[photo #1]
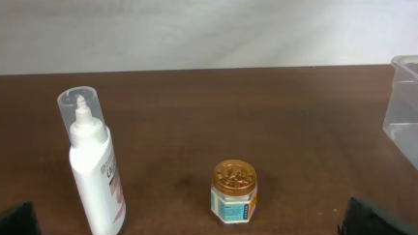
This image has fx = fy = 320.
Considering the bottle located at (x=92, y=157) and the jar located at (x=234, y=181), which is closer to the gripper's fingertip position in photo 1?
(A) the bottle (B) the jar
A

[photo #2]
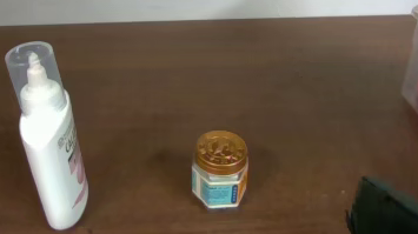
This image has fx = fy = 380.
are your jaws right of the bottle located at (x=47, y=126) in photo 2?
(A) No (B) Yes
B

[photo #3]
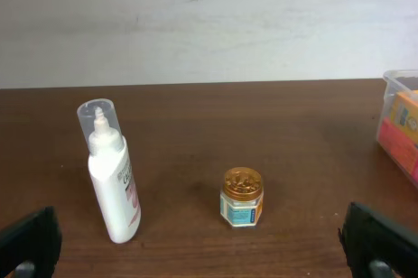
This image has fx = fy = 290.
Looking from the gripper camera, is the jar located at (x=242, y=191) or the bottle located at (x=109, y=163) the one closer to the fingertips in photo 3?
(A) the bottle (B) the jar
A

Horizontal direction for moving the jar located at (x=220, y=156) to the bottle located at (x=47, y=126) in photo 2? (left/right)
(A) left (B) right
A

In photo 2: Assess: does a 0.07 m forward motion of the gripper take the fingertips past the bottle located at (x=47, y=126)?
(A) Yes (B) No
B

